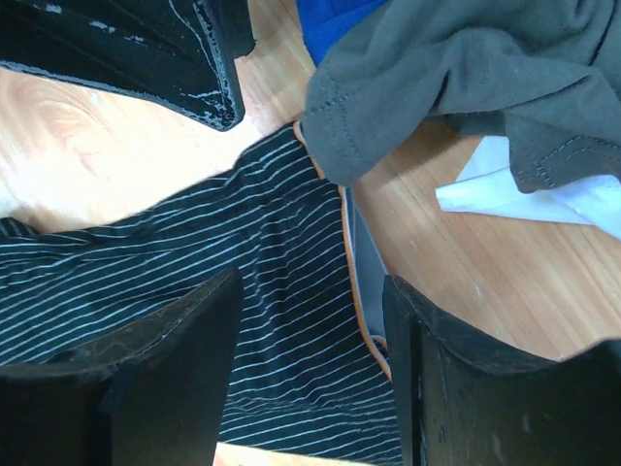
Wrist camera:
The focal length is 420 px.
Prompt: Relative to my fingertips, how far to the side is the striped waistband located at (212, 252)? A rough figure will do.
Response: 5 cm left

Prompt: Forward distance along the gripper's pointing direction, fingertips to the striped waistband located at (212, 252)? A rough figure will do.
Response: 3 cm

